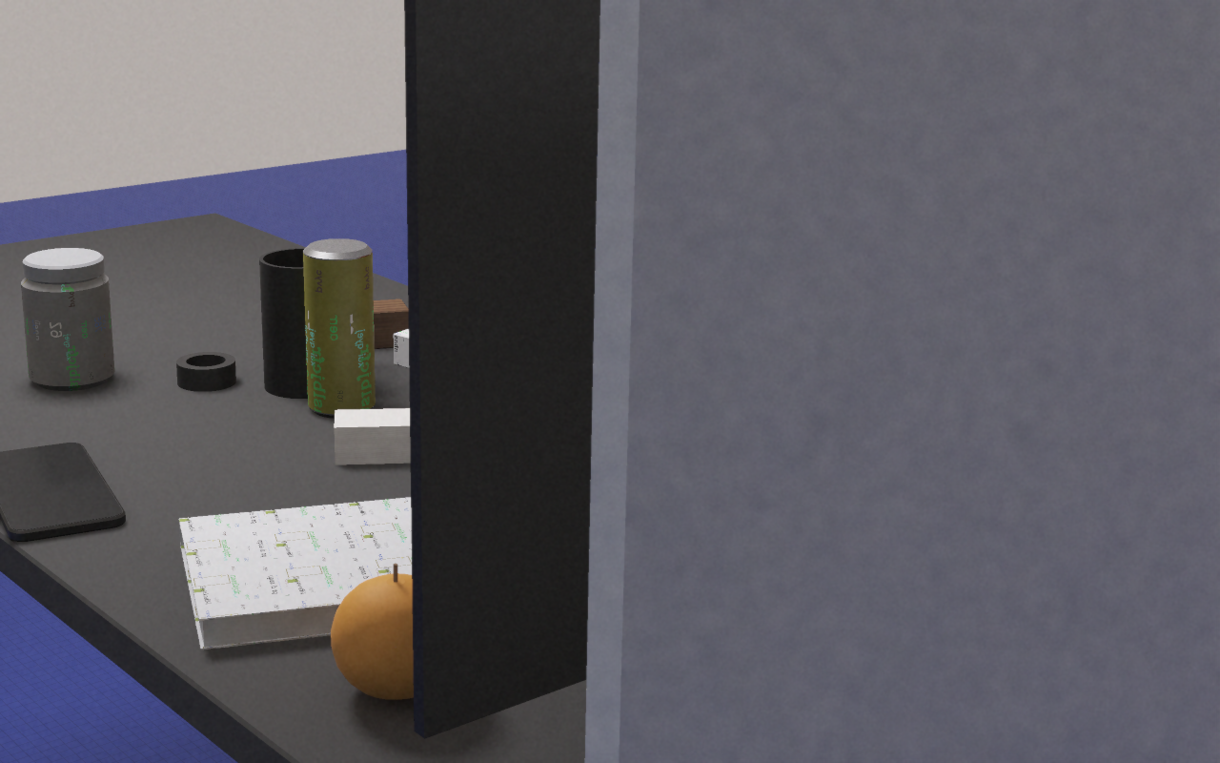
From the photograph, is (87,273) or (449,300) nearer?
(449,300)

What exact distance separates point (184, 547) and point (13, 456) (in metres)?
0.21

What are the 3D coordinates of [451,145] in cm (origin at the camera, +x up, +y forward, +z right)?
(9.4, 71.9, -6.3)

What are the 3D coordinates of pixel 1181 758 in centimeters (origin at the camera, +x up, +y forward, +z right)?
(-20.9, 99.6, 31.7)

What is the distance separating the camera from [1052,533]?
0.85 m

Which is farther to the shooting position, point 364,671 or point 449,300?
point 364,671

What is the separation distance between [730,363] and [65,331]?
0.91 m

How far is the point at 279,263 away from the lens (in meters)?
1.48

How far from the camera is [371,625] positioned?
3.126ft

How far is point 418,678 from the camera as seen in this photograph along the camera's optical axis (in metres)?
0.79

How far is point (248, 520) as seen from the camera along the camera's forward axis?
116.7 cm

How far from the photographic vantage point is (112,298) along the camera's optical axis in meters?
1.72

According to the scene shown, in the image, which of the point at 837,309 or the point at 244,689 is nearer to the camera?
the point at 837,309

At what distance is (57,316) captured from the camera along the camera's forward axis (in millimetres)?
1435

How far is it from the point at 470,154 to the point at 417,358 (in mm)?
86

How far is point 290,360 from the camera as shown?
1.45 m

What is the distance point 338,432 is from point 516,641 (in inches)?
20.77
